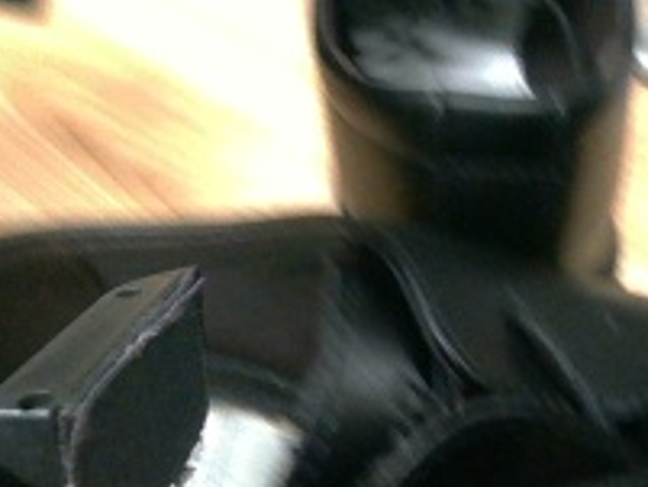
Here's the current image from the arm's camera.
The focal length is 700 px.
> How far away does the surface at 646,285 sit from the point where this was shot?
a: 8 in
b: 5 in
a
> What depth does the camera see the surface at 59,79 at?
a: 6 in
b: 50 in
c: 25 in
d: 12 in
d
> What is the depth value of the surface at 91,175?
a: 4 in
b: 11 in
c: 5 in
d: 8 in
b
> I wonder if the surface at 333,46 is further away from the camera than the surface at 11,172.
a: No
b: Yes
a
